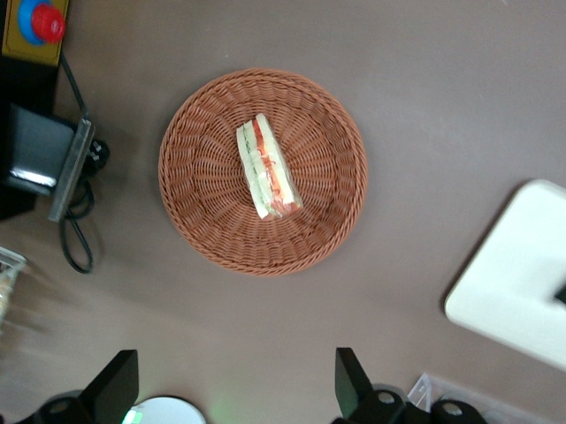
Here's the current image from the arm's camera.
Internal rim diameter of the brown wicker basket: 0.273 meters
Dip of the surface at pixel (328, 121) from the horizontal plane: 65°
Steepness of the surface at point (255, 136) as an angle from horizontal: 51°
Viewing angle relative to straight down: 16°
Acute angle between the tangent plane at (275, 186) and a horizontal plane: 42°
